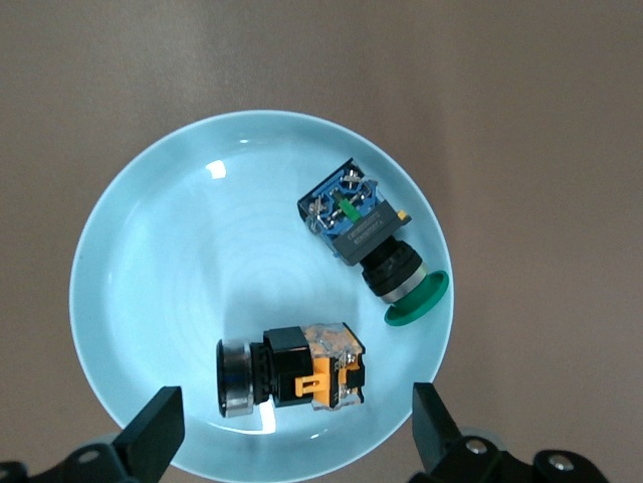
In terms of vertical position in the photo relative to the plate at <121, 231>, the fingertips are further down.
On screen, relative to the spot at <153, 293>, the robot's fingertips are lower.
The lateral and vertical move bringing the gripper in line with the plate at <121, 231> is 8.9 cm left and 6.7 cm up.
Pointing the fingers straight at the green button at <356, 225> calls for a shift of 2.4 cm right and 7.0 cm up.
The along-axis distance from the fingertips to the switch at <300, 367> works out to 0.8 cm.
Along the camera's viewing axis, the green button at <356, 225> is 17.5 cm out.
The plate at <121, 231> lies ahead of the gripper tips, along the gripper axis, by 3.0 cm.
